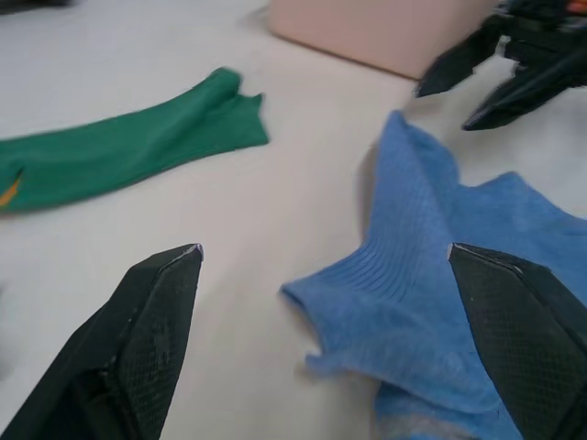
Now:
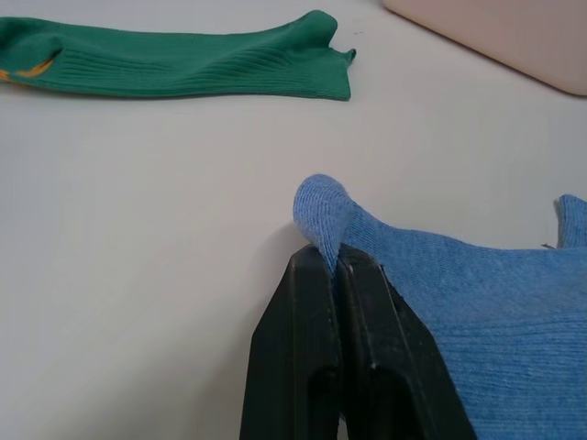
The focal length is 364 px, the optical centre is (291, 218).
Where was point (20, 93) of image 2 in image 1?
[6, 217]
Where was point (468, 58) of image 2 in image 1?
[351, 67]
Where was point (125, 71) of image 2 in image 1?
[84, 171]
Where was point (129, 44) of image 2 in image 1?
[76, 144]
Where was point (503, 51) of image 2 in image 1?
[375, 59]
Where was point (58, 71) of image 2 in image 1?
[29, 188]
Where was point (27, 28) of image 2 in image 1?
out of view
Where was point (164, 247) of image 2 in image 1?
hidden
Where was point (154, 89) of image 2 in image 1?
[116, 182]
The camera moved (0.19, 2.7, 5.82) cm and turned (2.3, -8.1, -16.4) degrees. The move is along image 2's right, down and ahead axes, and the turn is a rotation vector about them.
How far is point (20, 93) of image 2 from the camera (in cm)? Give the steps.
In image 1: (6, 217)
Lens distortion: small
Corrected for the turn = (6, 217) rotated by (-2.3, 8.1, 16.4) degrees = (90, 165)
Disparity in y = 165 − 93 = 72 px
Pixels from centre = 165 − 218 = -53 px
Depth = (focal length × move down − pixels from centre × move ahead) ÷ disparity = (364 × 2.7 − (-53) × 5.82) ÷ 72 = (982.8 − (-308.46)) ÷ 72 = 1291.26 ÷ 72 = 17.9 cm
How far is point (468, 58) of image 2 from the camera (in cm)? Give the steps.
In image 1: (351, 67)
Lens distortion: small
Corrected for the turn = (351, 67) rotated by (-2.3, 8.1, 16.4) degrees = (443, 109)
Disparity in y = 109 − 58 = 51 px
Pixels from centre = 109 − 218 = -109 px
Depth = (focal length × move down − pixels from centre × move ahead) ÷ disparity = (364 × 2.7 − (-109) × 5.82) ÷ 51 = (982.8 − (-634.38)) ÷ 51 = 1617.18 ÷ 51 = 31.7 cm
